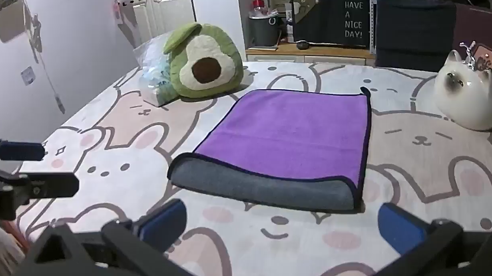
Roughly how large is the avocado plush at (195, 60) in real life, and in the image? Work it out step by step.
Physical size ≈ 16.8 cm
Endpoints: (170, 67), (238, 50)
Apparent size = √((238 - 170)² + (67 - 50)²) = 70 px
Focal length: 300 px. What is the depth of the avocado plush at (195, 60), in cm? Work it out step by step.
Distance from the camera = focal length × physical size / apparent size = 300 × 16.8 / 70 = 72.0 cm
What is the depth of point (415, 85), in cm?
66.7
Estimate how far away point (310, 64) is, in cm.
80.2
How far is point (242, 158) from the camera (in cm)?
49.3
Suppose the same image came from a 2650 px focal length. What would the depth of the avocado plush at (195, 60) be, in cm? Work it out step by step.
Distance from the camera = focal length × physical size / apparent size = 2650 × 16.8 / 70 = 636.0 cm
